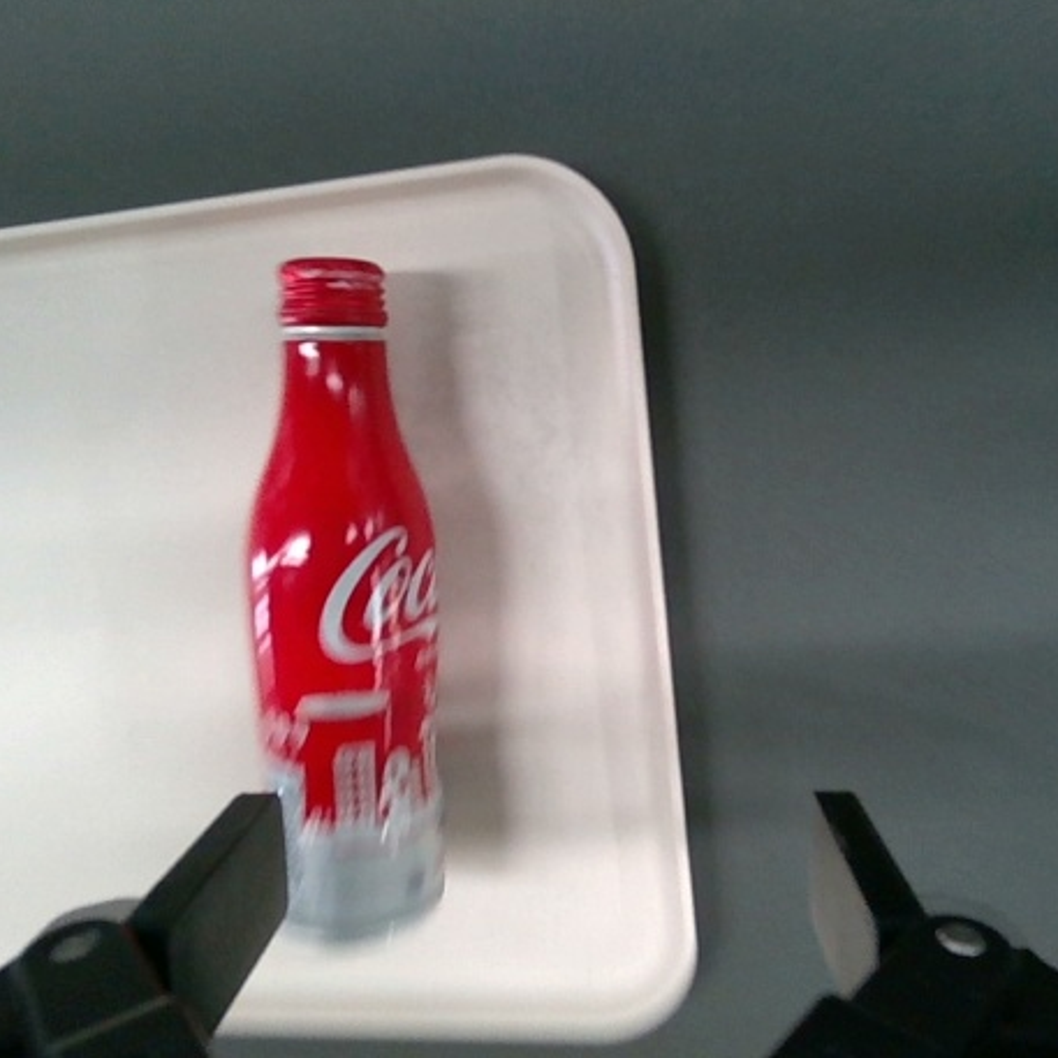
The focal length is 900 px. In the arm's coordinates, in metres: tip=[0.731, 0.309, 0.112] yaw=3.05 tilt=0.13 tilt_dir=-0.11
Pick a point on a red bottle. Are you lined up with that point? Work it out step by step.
Red bottle: pixel (346, 610)
Spot straight below the gripper: (616, 622)
Error right in the image ≈ -0.066 m
Error up in the image ≈ 0.016 m
Image right, in the arm's axes = (cos(yaw), sin(yaw)) = (cos(3.05), sin(3.05)) = (-0.996, 0.091)
Image up, in the arm's axes = (-sin(yaw), cos(yaw)) = (-0.091, -0.996)
Move = error right · image right + error up · image up = -0.066 · (-0.996, 0.091) + 0.016 · (-0.091, -0.996) = (0.064, -0.022) m
Goal = tip + move = (0.731, 0.309) + (0.064, -0.022) = (0.795, 0.287) m
Length of the move = √(0.064² + (-0.022)²) = 0.068 m
Lined up (within 0.02 m)? 0.068 ≥ 0.02, so no
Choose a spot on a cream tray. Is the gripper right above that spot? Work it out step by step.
Cream tray: pixel (54, 408)
Spot straight below the gripper: (616, 622)
Error right in the image ≈ -0.189 m
Error up in the image ≈ 0.070 m
Image right, in the arm's axes = (cos(yaw), sin(yaw)) = (cos(3.05), sin(3.05)) = (-0.996, 0.091)
Image up, in the arm's axes = (-sin(yaw), cos(yaw)) = (-0.091, -0.996)
Move = error right · image right + error up · image up = -0.189 · (-0.996, 0.091) + 0.070 · (-0.091, -0.996) = (0.182, -0.087) m
Goal = tip + move = (0.731, 0.309) + (0.182, -0.087) = (0.913, 0.222) m
Length of the move = √(0.182² + (-0.087)²) = 0.202 m
Lined up (within 0.02 m)? 0.202 ≥ 0.02, so no
